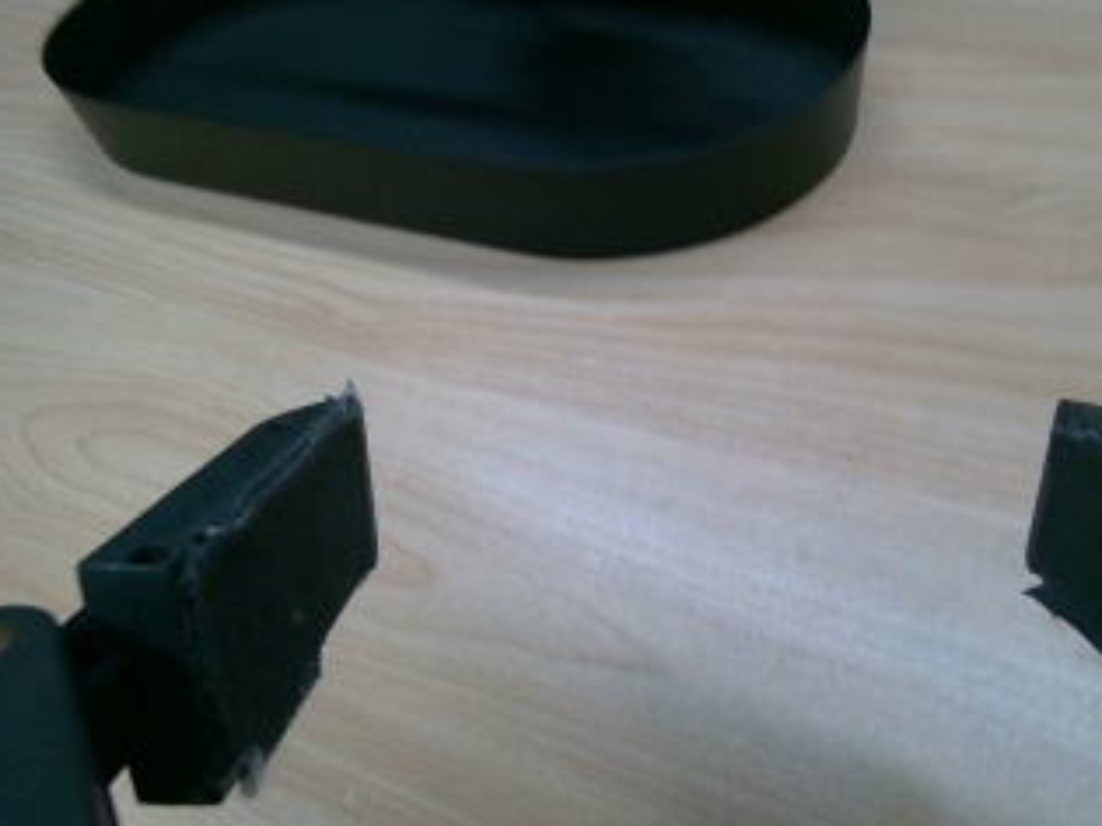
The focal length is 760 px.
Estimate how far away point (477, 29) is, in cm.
30.2
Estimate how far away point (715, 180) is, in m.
0.193
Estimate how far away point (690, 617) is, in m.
0.142
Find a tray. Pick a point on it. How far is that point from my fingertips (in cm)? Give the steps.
Where the fingertips would meet: at (695, 450), depth ≈ 11.2 cm
Tray: at (596, 120), depth ≈ 25.2 cm
Ahead = object depth − fingertip depth = 25.2 − 11.2 = 14.0 cm
Right of the fingertips ≈ -2.2 cm
Down from the fingertips ≈ -10.1 cm
Distance = √(ahead² + right² + down²) = √(14.0² + (-2.2)² + (-10.1)²) = 17.4 cm
